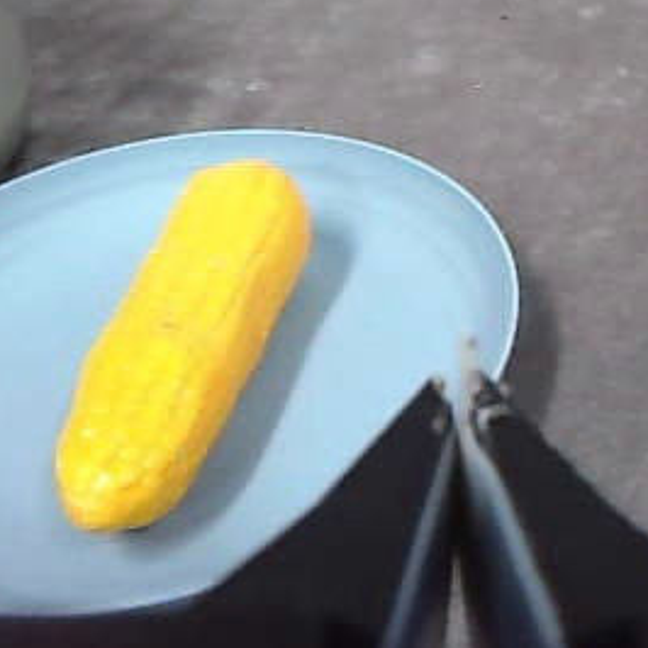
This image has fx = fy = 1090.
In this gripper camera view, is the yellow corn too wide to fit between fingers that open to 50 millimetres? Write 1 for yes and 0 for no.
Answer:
0
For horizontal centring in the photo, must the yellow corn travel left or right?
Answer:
right
